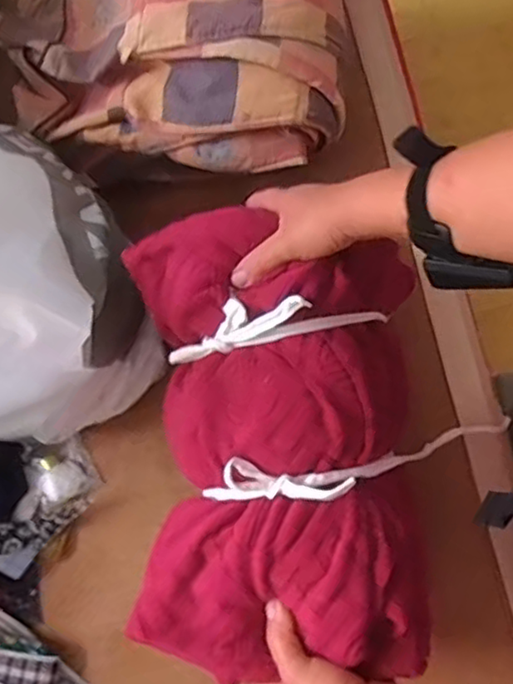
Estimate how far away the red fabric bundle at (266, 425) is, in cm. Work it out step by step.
Edges: (260, 209), (269, 683)
True size ≈ 37.7 cm
Size in the image = √((269 − 260)² + (683 − 209)²) = 474 px
Focal length ≈ 660 px
Depth = focal length × true size ÷ size in the image = 660 × 37.7 ÷ 474 = 52.5 cm
